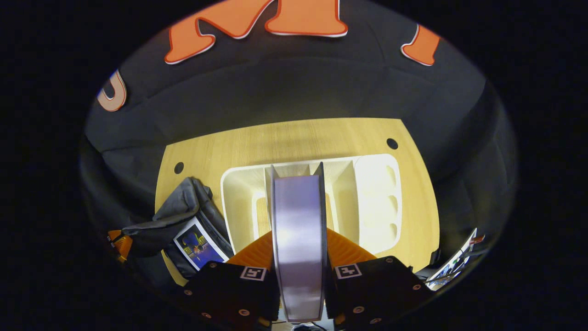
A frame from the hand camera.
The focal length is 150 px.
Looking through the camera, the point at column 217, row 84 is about 11.4 in away.
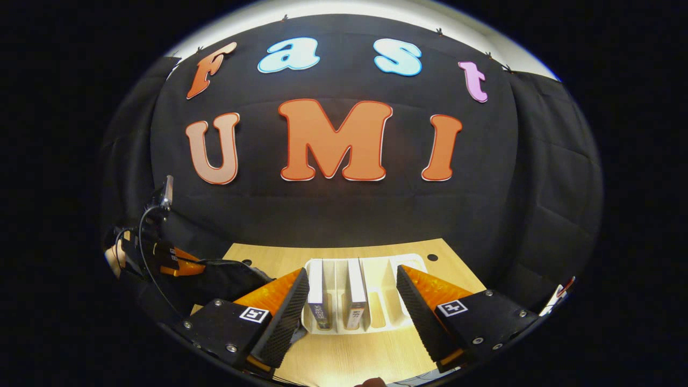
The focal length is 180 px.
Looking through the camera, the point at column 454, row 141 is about 22.7 in away.
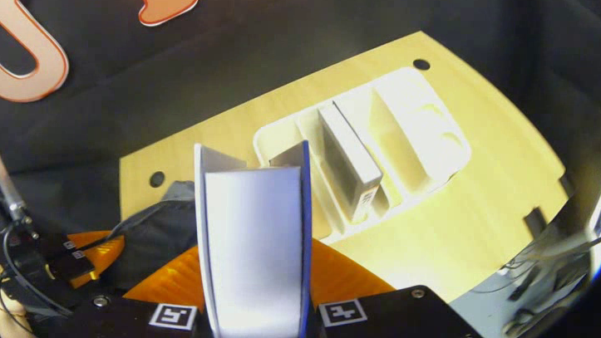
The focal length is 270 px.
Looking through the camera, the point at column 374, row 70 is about 28.6 in away.
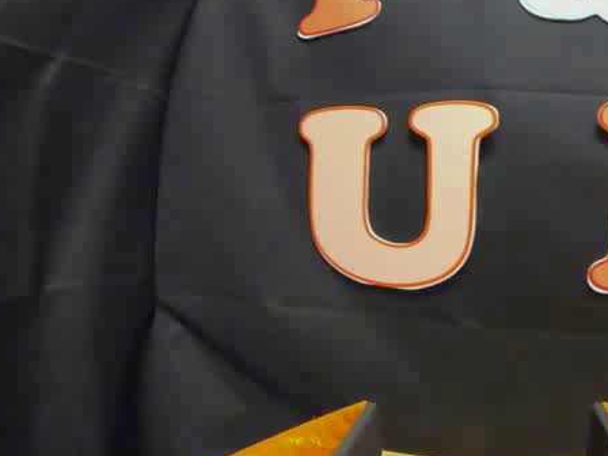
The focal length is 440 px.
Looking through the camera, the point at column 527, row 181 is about 21.7 in away.
